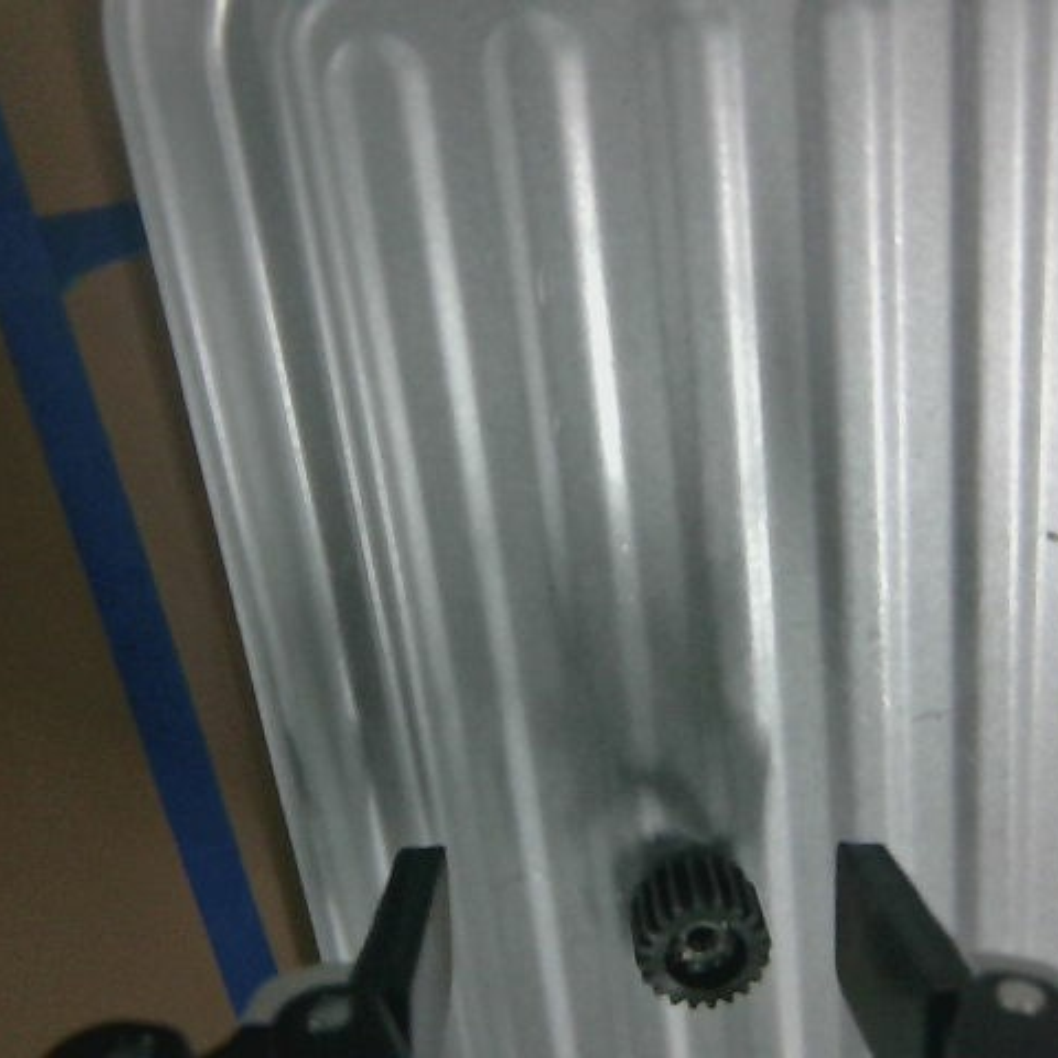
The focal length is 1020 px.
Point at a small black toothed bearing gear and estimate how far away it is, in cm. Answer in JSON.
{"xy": [699, 924], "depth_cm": 16.1}
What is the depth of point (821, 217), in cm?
13.6
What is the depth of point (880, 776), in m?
0.163
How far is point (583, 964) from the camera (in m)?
0.173
